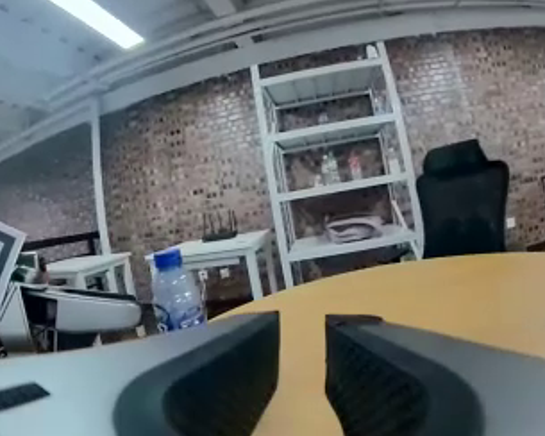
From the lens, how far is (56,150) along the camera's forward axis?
3200mm

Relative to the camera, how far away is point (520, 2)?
1509 mm

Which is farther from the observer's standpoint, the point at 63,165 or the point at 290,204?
the point at 63,165

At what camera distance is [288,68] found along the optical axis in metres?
2.422

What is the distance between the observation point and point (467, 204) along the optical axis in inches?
44.94

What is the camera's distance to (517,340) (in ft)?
0.964

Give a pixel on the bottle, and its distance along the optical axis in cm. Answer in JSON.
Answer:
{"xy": [176, 290], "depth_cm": 36.1}

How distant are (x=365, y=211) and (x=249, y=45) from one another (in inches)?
78.71

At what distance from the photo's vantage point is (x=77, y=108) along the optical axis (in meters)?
2.919

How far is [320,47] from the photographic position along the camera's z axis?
7.365ft

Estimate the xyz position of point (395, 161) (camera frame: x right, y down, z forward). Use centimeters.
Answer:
(85.8, -38.2, 173.6)

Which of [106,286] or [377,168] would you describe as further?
[106,286]

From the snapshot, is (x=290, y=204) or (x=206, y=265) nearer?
(x=206, y=265)

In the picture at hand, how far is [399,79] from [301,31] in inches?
42.58

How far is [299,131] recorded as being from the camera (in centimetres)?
172.1

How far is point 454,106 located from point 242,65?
2115 millimetres

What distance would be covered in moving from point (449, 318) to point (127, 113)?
3429 mm

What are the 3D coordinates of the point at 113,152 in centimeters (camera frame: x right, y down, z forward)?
(-187.6, -71.4, 291.8)
